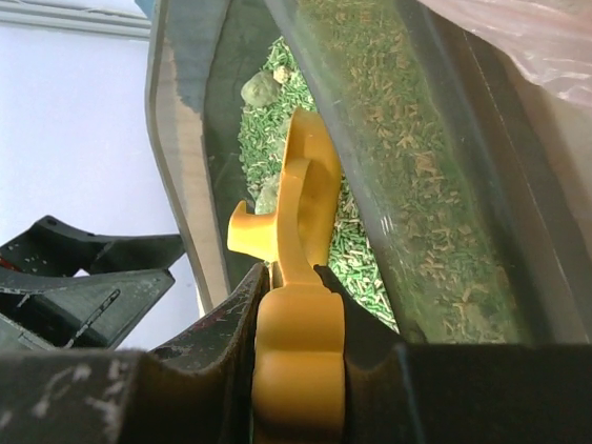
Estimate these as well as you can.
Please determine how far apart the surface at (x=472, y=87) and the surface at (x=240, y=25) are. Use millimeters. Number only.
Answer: 229
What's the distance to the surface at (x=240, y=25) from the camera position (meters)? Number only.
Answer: 0.299
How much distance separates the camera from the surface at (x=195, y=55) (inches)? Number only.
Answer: 11.9
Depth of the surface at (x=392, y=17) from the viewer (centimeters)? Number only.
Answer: 12.8
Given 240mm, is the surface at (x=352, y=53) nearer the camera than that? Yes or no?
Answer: Yes
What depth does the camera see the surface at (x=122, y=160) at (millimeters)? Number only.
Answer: 774
